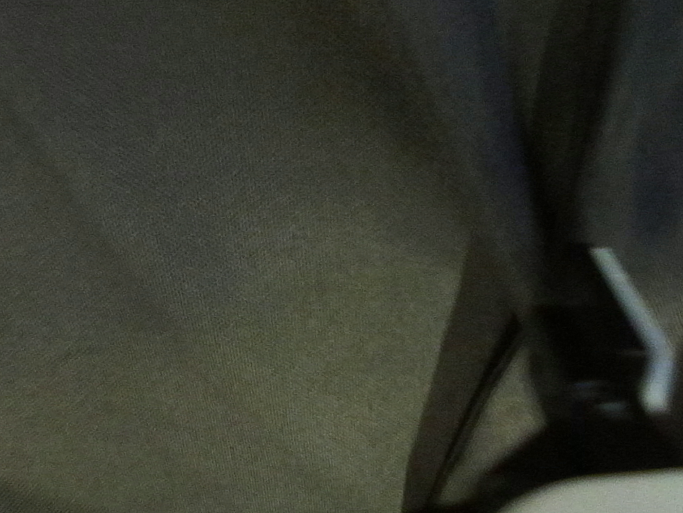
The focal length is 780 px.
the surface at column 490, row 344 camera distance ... 19.1 cm
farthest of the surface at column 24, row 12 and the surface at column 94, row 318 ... the surface at column 94, row 318
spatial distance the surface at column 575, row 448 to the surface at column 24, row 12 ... 12.2 cm
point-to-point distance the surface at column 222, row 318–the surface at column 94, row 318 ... 3.1 cm
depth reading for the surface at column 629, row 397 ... 11.0 cm
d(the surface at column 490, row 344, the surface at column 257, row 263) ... 6.0 cm
